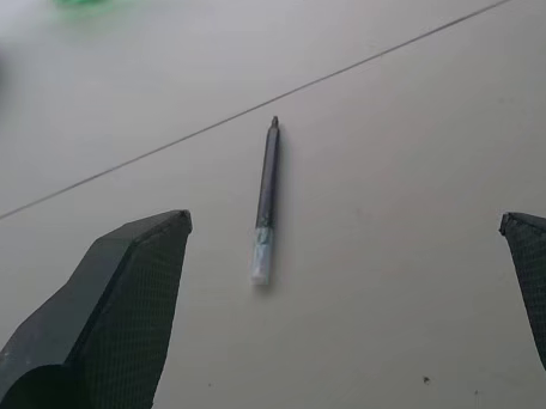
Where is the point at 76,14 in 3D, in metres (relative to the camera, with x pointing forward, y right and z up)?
(0.438, -0.181, 0.175)

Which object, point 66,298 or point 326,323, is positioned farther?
point 326,323

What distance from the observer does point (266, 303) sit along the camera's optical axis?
0.728ft

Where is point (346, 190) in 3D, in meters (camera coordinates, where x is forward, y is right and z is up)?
(0.270, 0.042, 0.008)

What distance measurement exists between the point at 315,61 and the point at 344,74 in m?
0.03

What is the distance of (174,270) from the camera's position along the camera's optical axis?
0.09 meters

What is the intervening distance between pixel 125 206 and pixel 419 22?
29.3cm

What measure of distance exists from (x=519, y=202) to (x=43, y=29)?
40.5 centimetres

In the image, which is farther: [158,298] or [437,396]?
[437,396]

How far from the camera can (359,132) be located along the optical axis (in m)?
0.30

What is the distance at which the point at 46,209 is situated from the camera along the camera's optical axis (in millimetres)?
272

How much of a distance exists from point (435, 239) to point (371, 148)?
0.08 meters

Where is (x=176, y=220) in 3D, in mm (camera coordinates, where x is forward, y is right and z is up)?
(96, -19, -3)

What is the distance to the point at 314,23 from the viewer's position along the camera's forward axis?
1.317 ft

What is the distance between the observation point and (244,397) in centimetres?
19.2

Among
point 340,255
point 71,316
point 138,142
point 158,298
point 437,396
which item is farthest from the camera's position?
point 138,142

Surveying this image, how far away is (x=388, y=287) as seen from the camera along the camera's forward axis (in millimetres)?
223

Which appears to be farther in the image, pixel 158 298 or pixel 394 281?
pixel 394 281

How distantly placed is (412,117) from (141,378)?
27.7cm

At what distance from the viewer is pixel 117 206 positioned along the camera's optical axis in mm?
271

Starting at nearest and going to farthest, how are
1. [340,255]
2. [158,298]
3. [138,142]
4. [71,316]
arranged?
[71,316]
[158,298]
[340,255]
[138,142]

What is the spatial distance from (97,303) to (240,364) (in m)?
0.15

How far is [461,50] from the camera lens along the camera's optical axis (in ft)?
1.20
